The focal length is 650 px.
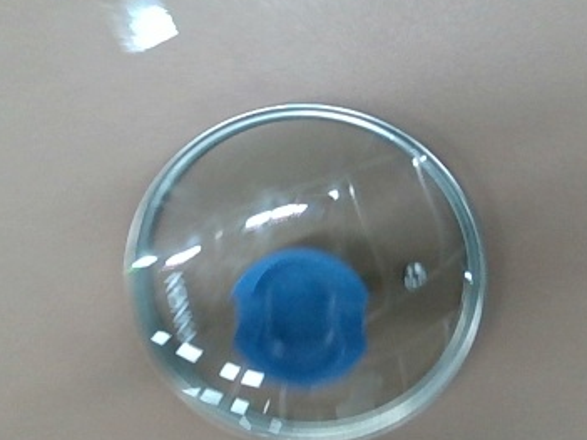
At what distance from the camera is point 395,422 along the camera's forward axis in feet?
1.087

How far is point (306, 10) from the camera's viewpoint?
0.289 meters

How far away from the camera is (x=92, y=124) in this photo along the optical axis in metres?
0.306

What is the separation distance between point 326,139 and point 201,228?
0.243 feet

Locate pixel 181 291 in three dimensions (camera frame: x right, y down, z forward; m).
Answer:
(-0.056, 0.036, 0.322)

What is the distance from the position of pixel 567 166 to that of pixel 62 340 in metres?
0.263

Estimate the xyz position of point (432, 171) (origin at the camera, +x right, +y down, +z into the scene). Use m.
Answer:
(0.064, -0.022, 0.301)

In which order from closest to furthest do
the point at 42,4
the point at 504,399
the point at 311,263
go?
the point at 311,263
the point at 42,4
the point at 504,399

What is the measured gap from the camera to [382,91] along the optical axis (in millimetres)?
295

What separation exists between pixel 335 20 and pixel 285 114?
4.7cm

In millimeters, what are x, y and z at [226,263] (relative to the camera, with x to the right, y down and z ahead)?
(-33, 21, 318)

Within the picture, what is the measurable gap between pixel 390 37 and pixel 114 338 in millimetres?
201

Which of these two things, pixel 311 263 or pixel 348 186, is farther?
pixel 348 186

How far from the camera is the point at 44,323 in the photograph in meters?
0.332

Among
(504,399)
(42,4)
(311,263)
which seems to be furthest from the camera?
(504,399)

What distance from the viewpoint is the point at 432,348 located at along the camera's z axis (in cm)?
32.1

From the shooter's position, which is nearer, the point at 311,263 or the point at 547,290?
the point at 311,263

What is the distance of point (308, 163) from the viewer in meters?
0.304

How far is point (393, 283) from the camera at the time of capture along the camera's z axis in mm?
315

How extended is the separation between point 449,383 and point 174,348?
0.140 meters

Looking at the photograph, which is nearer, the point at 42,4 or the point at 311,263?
the point at 311,263

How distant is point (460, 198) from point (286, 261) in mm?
92

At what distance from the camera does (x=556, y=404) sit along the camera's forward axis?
0.326 meters
